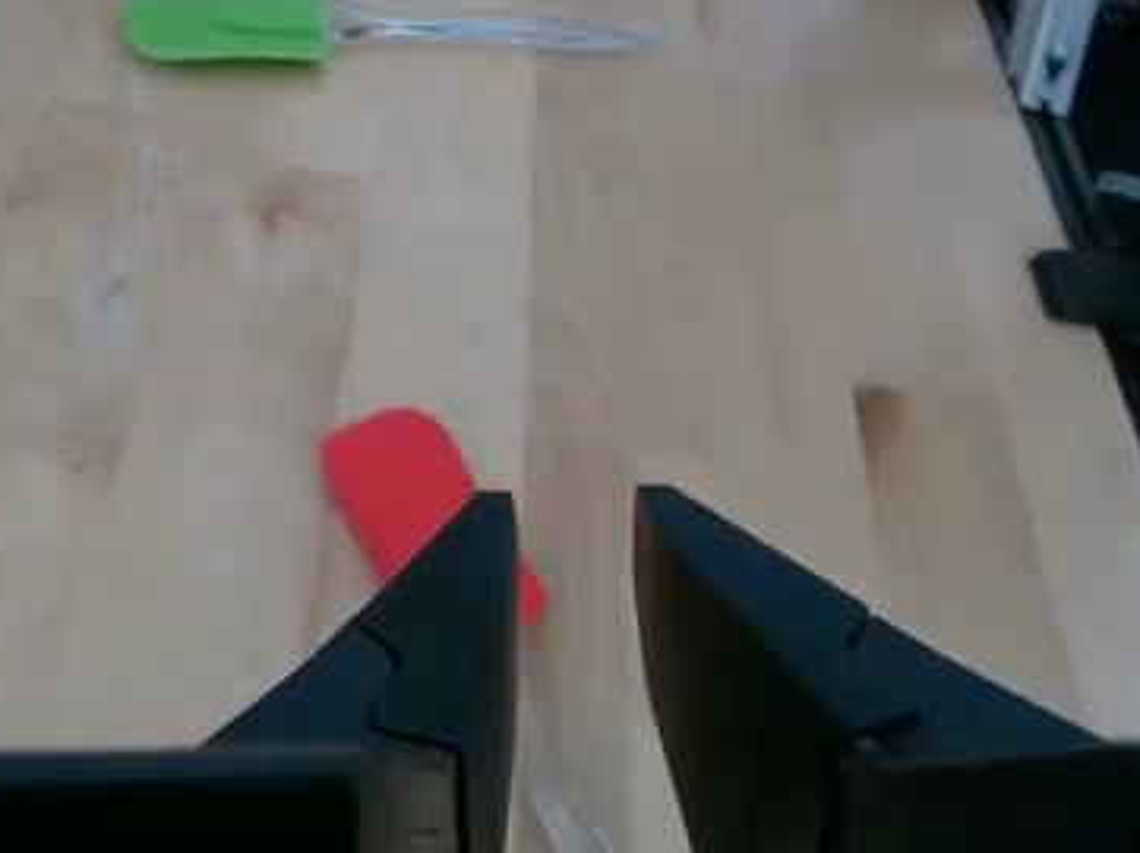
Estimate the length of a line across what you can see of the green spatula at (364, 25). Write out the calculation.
Real size ≈ 16.4 cm
Endpoints: (124, 25), (617, 25)
Apparent size = 617 − 124 = 493 px
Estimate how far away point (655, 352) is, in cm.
28.0
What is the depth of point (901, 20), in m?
0.393
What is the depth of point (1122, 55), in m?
0.480
